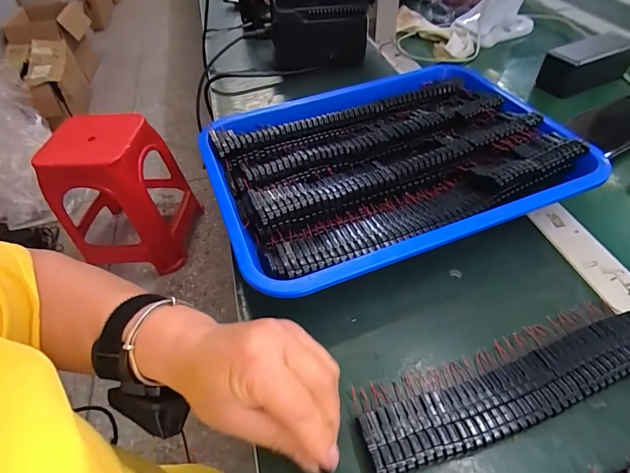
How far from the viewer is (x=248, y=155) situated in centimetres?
40.3

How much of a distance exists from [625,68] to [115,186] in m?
1.290

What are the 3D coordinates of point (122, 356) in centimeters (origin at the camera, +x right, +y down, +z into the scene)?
(-13.5, 8.4, 25.8)

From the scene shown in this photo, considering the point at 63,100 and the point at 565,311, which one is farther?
the point at 63,100

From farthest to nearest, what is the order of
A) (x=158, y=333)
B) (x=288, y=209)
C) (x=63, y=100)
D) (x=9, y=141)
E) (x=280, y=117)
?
1. (x=63, y=100)
2. (x=9, y=141)
3. (x=280, y=117)
4. (x=288, y=209)
5. (x=158, y=333)

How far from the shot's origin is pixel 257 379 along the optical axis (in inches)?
7.68

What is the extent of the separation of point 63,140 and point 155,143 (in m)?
0.264

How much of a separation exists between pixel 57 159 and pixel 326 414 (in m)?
1.225

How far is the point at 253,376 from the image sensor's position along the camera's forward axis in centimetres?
19.6

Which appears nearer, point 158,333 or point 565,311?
point 158,333

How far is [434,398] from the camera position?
0.248 m

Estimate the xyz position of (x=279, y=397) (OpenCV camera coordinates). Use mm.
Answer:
(-19, 84, 193)

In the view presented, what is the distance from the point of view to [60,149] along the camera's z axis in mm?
1123

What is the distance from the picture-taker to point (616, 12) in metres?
0.629

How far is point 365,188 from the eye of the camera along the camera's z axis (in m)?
0.338

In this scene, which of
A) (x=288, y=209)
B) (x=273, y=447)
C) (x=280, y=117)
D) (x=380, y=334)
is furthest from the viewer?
(x=280, y=117)

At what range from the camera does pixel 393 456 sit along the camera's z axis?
0.222m

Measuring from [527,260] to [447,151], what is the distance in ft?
0.410

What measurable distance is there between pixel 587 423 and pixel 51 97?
2.491 metres

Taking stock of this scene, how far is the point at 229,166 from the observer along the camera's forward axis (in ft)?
1.312

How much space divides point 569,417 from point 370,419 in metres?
0.136

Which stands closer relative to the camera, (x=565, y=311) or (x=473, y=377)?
(x=473, y=377)

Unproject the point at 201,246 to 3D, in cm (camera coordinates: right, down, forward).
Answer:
(-44.5, 3.9, 143.9)
